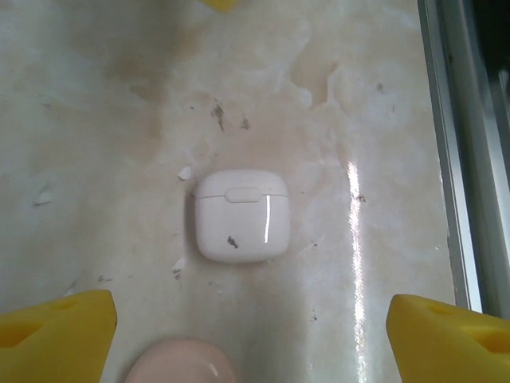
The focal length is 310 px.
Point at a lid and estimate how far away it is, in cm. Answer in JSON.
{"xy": [249, 183], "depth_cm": 14.6}
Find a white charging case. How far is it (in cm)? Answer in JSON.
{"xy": [241, 205], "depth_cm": 14.2}
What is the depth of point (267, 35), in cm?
19.4
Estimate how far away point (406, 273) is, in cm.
16.2
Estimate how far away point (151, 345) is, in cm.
14.5
